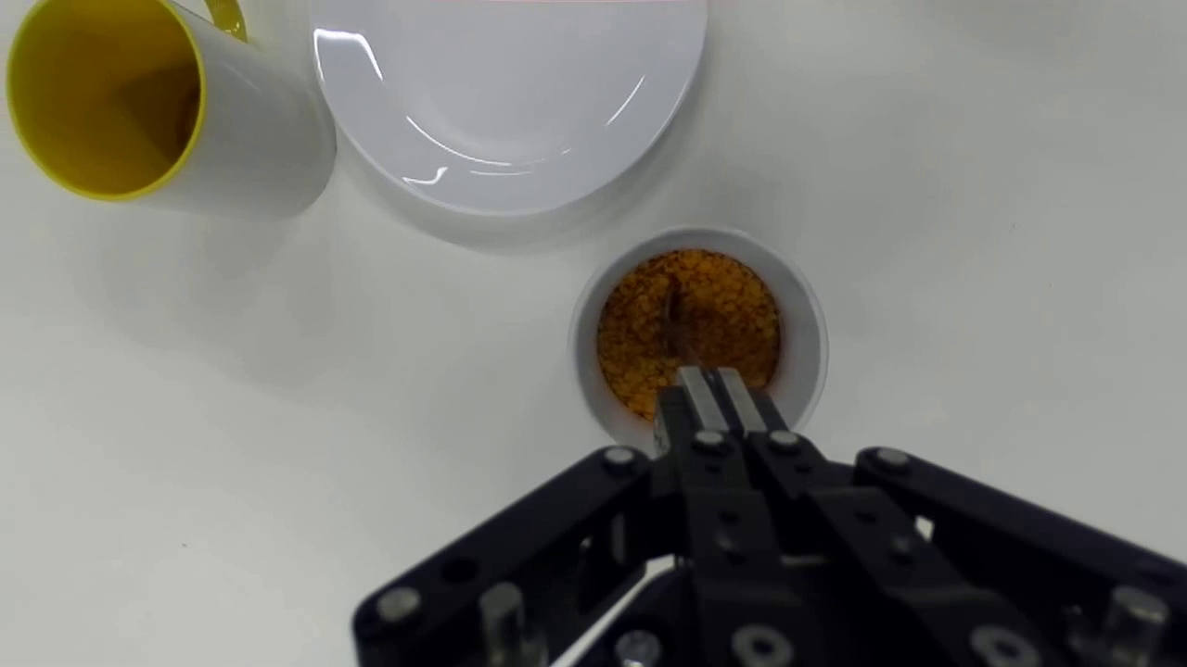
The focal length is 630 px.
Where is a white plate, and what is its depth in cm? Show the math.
Pixel: (504, 98)
Edge pixels: (331, 107), (677, 107)
Span in the image = 677 - 331 = 346 px
Real span ≈ 17.0 cm
Depth = focal length · real span / span in the image = 630 · 17.0 / 346 = 31.0 cm
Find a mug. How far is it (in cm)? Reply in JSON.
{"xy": [162, 119], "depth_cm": 30.7}
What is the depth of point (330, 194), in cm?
32.7
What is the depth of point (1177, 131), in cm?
28.2
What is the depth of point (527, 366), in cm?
32.3
